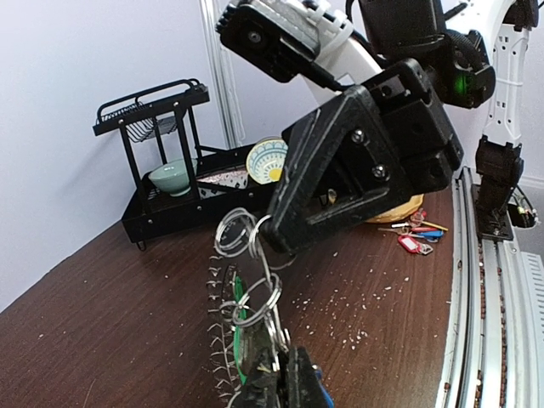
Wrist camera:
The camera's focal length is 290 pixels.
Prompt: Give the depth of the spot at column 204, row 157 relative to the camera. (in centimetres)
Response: 72.5 cm

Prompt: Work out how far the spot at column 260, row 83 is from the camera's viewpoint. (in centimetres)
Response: 81.3 cm

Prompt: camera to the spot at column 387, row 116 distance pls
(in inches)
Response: 5.2 in

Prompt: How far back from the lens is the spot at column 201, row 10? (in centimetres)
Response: 73.0 cm

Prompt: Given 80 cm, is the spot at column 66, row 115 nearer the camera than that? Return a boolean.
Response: true

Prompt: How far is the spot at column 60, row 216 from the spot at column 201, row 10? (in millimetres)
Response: 725 mm

